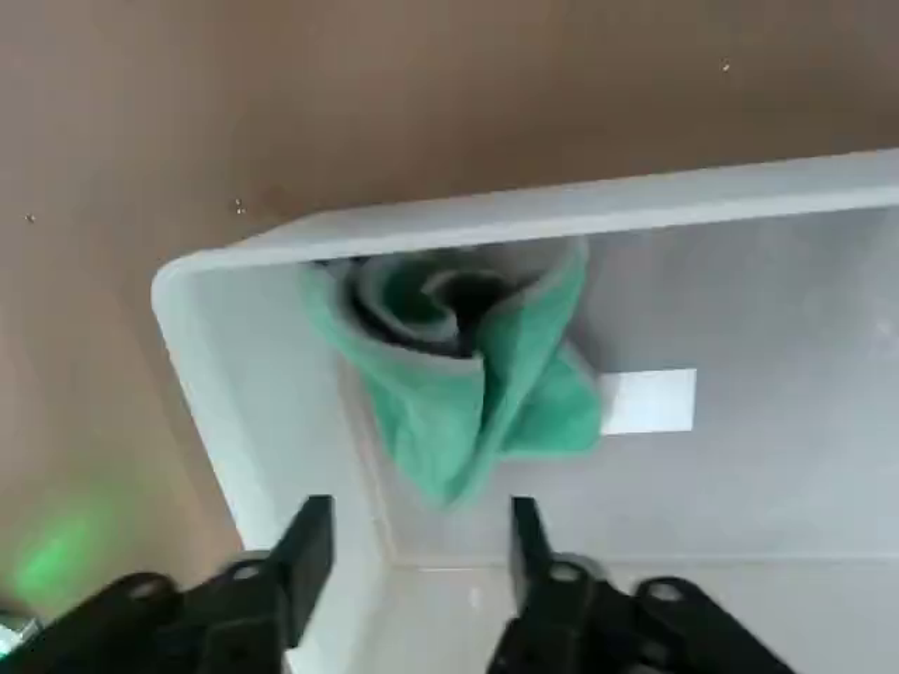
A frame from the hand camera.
Of the green cloth seen at [485, 381] and the white label seen at [649, 402], the one with less distance to the fingertips is the green cloth.
